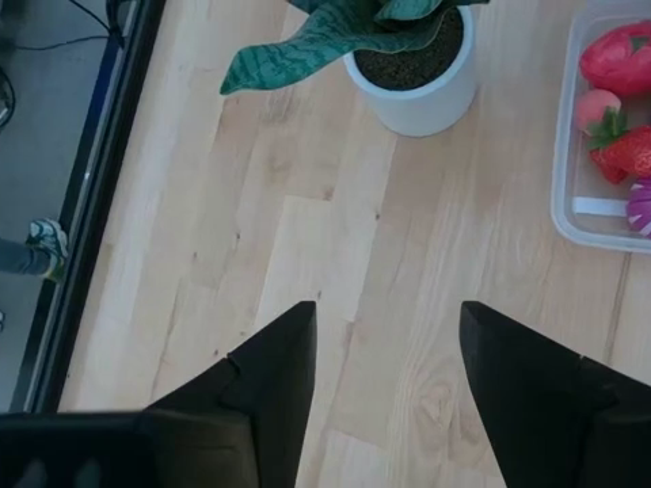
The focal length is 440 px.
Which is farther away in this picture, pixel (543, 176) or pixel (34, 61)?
Pixel (34, 61) is the farther one.
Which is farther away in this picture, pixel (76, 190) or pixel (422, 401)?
Pixel (76, 190) is the farther one.
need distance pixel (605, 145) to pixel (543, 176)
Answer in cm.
Roughly 5.0 centimetres in a straight line.
